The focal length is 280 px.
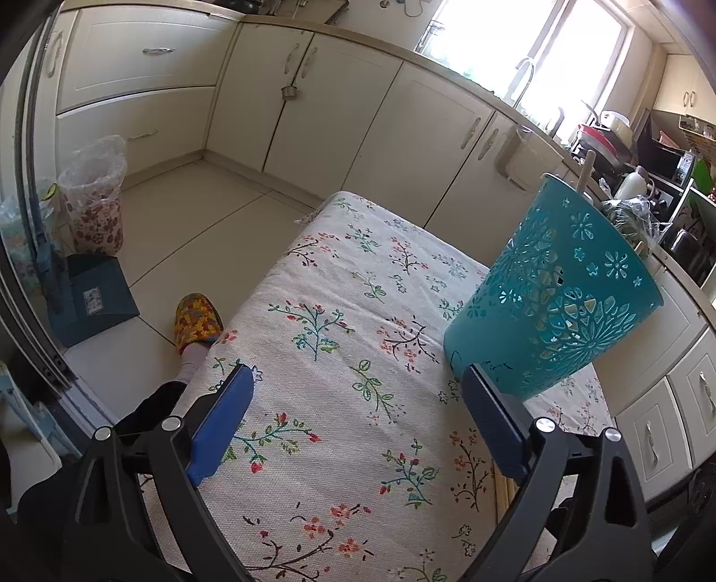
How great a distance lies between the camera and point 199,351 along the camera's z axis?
44.2 centimetres

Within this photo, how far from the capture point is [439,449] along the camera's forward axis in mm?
149

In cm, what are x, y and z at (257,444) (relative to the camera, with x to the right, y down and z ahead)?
(-4.6, 7.3, 11.0)

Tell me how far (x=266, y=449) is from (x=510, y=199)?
3.626 feet

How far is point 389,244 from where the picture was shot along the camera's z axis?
298 mm

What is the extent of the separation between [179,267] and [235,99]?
80.4 centimetres

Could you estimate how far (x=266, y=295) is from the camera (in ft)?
0.586

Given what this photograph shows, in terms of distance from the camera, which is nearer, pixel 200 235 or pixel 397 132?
pixel 200 235

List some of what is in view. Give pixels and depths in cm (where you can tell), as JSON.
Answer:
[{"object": "bagged bin", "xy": [92, 206]}, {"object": "blue box", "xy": [96, 300]}, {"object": "basket", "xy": [555, 305], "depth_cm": 13.2}, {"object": "yellow slipper", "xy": [197, 320], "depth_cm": 49.1}]

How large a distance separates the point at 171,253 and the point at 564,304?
892mm

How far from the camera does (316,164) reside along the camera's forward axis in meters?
1.038

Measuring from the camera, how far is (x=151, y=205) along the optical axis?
0.783 m

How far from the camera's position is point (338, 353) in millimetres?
172

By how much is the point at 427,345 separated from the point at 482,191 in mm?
929

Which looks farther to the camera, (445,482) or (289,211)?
(289,211)

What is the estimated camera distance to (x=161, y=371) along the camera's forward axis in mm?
467

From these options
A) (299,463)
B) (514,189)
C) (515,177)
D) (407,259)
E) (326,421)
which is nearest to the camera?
(299,463)

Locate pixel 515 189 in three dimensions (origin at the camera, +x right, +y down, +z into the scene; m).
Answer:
(0.613, -0.387, 0.875)
